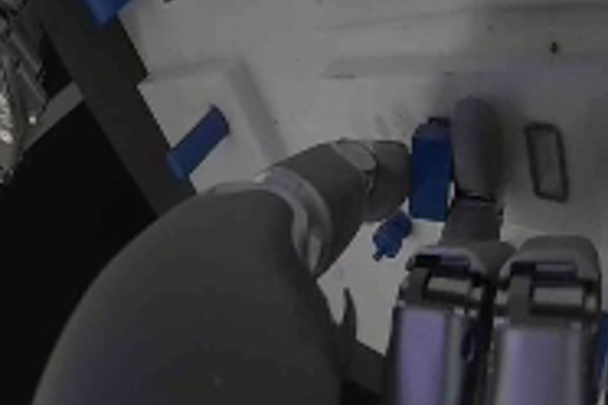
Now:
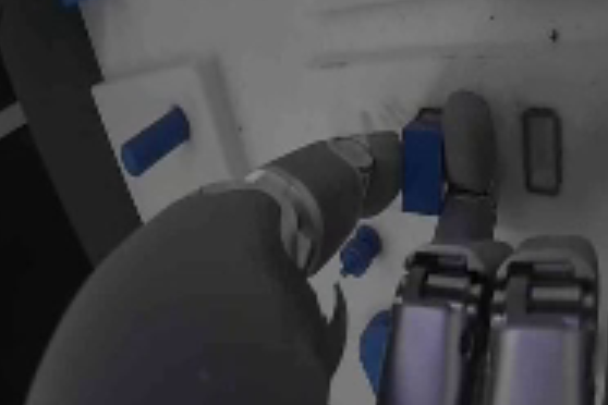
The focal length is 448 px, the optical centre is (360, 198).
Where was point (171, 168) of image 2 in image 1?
[218, 161]
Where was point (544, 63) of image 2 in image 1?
[544, 76]
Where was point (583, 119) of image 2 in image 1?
[585, 130]
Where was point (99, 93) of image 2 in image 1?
[146, 89]
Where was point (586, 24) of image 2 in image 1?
[587, 37]
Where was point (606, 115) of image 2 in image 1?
out of view
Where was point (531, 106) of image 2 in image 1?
[531, 120]
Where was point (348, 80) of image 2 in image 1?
[360, 89]
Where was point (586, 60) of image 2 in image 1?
[585, 80]
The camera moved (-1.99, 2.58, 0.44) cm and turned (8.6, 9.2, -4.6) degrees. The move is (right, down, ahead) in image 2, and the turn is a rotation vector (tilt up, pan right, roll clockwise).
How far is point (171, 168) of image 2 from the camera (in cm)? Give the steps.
Same point in image 1: (218, 161)
Lens distortion: too large to triangulate
Depth ≈ 26.3 cm
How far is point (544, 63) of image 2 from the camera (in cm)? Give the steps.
Same point in image 1: (544, 76)
Lens distortion: too large to triangulate
Depth ≈ 11.6 cm
